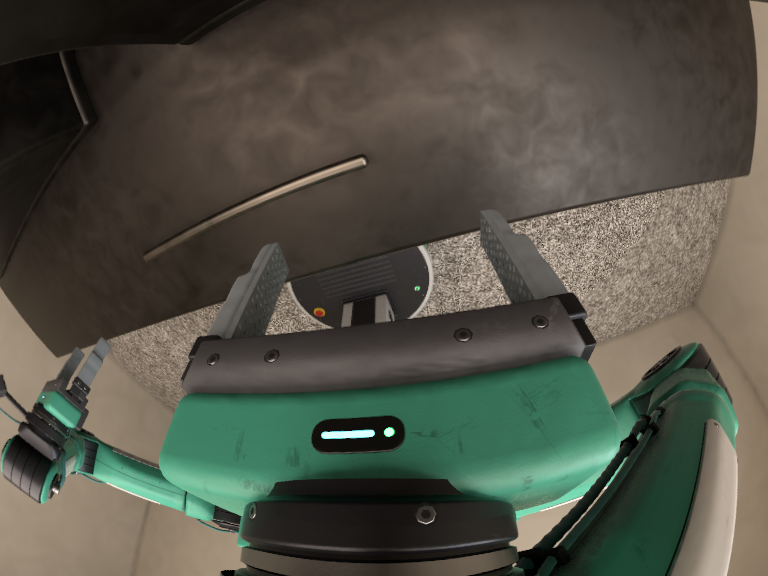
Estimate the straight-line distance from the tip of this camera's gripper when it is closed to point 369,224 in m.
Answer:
0.291

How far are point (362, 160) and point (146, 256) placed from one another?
1.432ft

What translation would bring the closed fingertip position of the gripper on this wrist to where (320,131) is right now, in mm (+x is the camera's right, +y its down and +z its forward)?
(-81, -179, 193)

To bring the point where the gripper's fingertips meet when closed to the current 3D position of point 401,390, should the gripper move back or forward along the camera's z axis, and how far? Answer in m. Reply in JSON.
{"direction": "back", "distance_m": 0.100}

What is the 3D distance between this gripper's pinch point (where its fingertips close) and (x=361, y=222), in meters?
0.291

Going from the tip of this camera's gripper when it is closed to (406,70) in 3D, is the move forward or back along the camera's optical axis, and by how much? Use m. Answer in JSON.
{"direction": "forward", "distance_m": 0.145}

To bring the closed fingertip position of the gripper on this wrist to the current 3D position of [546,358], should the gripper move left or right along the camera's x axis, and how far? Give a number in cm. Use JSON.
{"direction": "right", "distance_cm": 4.1}

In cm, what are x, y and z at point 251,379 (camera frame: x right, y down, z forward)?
(-3.4, 2.4, 7.1)

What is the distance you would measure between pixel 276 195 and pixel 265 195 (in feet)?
0.055

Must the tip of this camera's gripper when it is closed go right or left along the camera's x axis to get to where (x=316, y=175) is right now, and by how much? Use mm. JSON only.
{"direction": "left", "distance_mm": 87}

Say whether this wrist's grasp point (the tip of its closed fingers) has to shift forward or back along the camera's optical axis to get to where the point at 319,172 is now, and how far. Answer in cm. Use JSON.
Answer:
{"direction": "forward", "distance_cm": 21.3}

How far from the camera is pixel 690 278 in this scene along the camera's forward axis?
1.497 m

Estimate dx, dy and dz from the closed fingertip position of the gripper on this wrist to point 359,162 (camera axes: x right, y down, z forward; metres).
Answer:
(-0.029, -0.136, 0.205)

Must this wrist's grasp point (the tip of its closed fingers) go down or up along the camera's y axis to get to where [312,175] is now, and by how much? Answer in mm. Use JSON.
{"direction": "up", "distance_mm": 124}

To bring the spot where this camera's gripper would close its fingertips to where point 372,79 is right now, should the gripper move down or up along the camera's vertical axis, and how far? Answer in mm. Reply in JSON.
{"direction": "up", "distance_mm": 233}

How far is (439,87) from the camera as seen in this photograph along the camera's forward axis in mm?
321

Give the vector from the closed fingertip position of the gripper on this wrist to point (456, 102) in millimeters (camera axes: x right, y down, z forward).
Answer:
(96, -213, 170)

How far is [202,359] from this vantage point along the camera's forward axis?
0.079 meters

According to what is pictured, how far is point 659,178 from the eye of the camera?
0.368 metres
